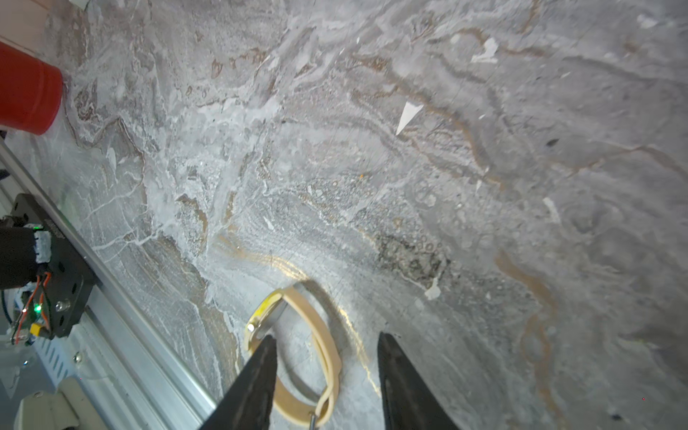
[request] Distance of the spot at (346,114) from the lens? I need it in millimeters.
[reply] 161 millimeters
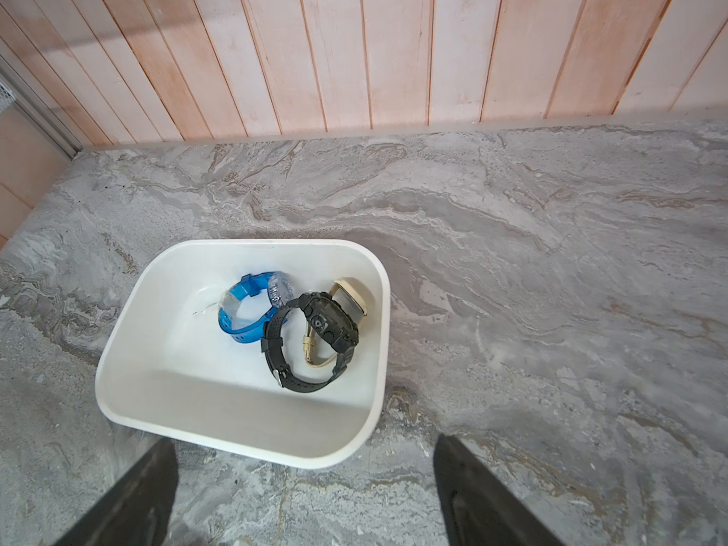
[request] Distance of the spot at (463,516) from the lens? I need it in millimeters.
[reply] 85 millimeters
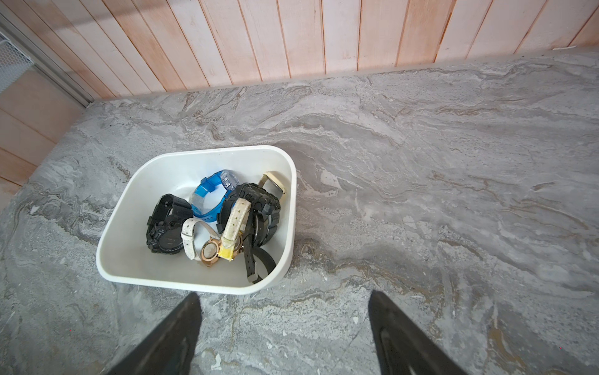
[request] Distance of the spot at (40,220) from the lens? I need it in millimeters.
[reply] 411 millimeters
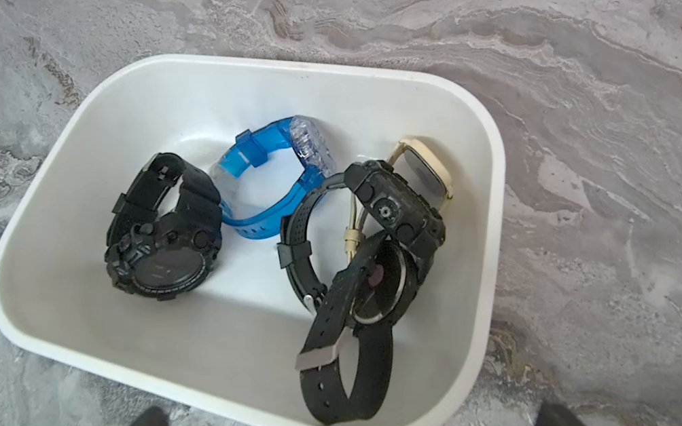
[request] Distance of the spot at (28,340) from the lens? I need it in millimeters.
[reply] 219 millimeters
